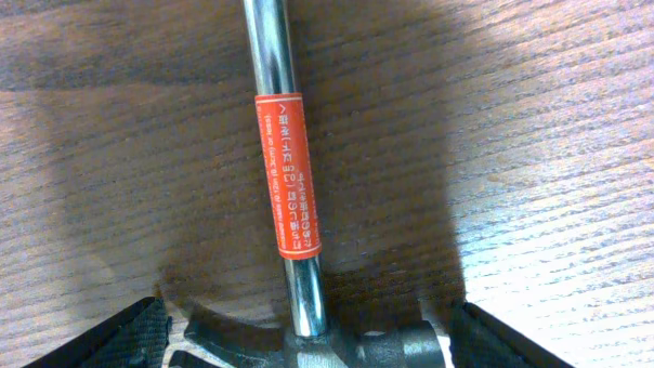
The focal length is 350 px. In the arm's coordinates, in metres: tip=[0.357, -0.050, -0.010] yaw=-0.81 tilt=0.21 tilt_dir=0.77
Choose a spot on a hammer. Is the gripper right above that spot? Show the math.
Hammer: pixel (327, 357)
Where the gripper would land: (306, 319)
Error right in the picture ≈ 0.006 m
Error up in the picture ≈ -0.001 m
Picture right, in the arm's axes = (cos(yaw), sin(yaw)) = (cos(-0.81), sin(-0.81)) = (0.689, -0.724)
Picture up, in the arm's axes = (-sin(yaw), cos(yaw)) = (0.724, 0.689)
Move = error right × picture right + error up × picture up = 0.006 × (0.689, -0.724) + (-0.001) × (0.724, 0.689) = (0.003, -0.005) m
Target = tip + move = (0.357, -0.050) + (0.003, -0.005) = (0.360, -0.055) m
Length of the move = √(0.003² + (-0.005)²) = 0.006 m
Lined up (within 0.02 m)? 0.006 < 0.02, so yes
